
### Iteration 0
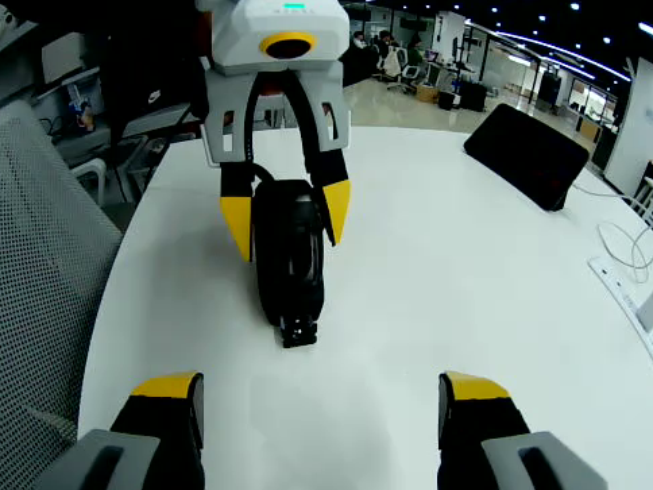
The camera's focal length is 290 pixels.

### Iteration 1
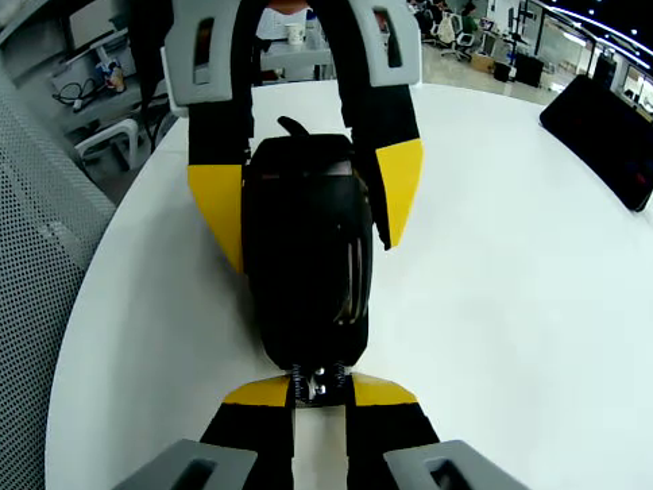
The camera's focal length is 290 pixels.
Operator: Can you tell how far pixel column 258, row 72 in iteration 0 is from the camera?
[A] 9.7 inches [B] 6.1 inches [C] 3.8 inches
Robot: [B]
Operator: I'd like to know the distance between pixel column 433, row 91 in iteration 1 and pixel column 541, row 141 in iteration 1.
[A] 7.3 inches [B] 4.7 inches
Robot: [A]
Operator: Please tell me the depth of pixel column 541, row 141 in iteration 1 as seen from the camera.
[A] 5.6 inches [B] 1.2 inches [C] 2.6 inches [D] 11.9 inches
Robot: [D]
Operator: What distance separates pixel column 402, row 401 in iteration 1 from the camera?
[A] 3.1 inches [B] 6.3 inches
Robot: [A]
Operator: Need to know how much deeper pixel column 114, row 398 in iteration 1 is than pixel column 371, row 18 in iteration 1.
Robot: 1.1 inches.
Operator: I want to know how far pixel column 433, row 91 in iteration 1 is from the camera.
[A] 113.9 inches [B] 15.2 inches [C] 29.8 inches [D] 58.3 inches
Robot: [B]
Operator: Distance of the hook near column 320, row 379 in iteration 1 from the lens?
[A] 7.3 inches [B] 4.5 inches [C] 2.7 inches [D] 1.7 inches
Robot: [B]
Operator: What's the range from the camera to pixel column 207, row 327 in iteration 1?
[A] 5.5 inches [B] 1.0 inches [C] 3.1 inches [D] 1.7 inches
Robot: [A]
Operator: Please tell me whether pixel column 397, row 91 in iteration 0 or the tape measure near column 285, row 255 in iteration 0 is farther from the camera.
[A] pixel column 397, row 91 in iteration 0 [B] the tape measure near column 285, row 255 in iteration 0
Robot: [A]
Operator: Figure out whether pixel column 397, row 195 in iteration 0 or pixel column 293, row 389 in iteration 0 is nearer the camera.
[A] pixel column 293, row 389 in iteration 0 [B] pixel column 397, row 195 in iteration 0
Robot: [A]
